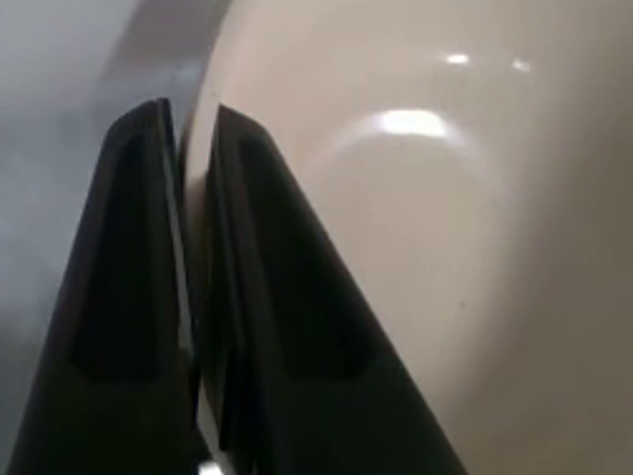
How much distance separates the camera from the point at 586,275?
19.4 centimeters.
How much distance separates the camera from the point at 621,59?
18.0 centimeters.
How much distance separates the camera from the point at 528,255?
19.5 centimeters.
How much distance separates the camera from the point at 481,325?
19.2 centimeters.
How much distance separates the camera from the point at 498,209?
19.3 centimeters.
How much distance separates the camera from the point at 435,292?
18.8 centimeters.
